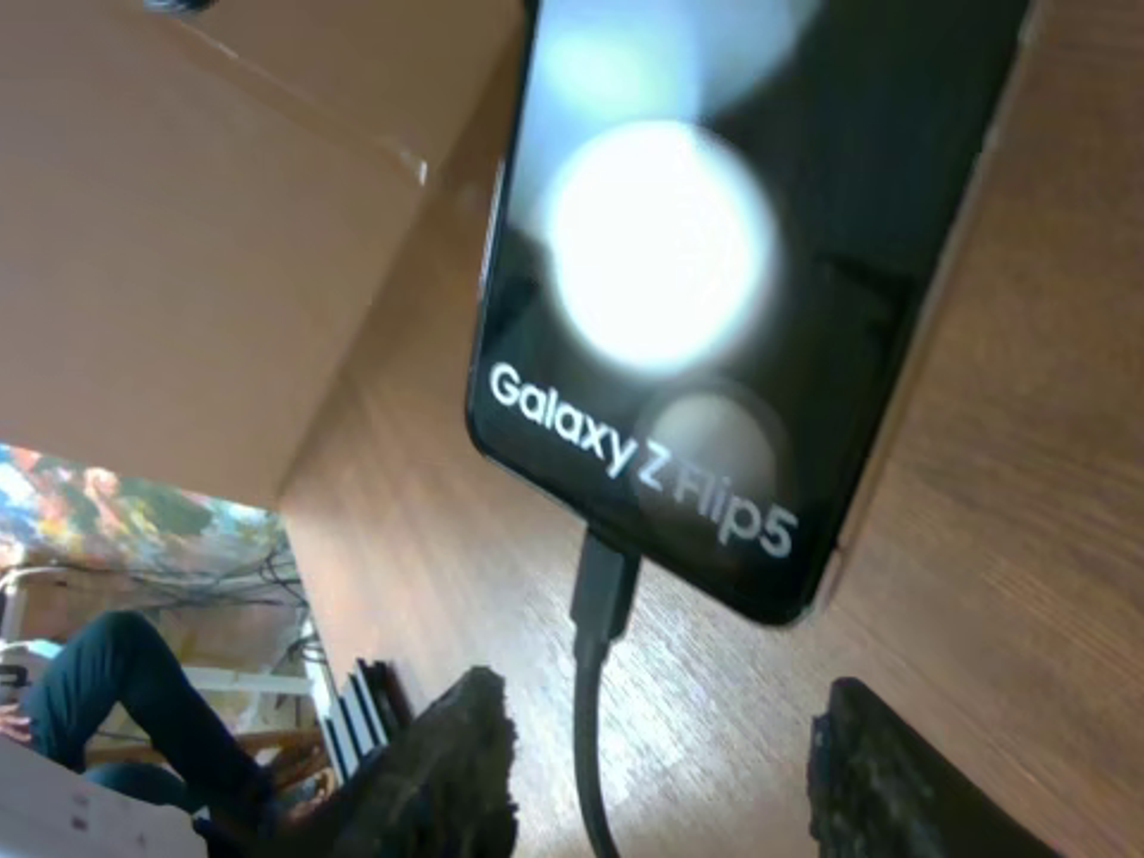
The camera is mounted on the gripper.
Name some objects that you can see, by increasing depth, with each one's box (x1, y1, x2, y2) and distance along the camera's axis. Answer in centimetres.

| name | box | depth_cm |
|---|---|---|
| black smartphone | [467, 0, 1027, 624] | 10.0 |
| black charging cable | [572, 529, 641, 858] | 12.5 |

